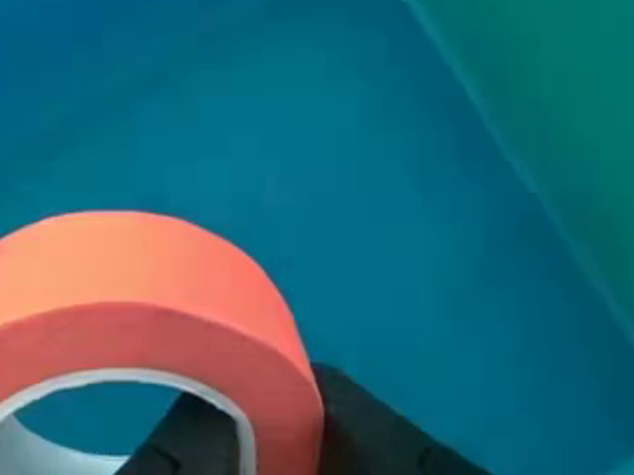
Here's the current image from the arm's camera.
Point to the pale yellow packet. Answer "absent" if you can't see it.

absent

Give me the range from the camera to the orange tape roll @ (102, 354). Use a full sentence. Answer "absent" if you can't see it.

The estimated depth of the orange tape roll @ (102, 354) from the camera is 7.2 centimetres.

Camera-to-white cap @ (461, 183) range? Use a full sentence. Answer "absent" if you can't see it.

absent

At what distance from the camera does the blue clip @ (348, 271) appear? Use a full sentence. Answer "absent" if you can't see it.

absent

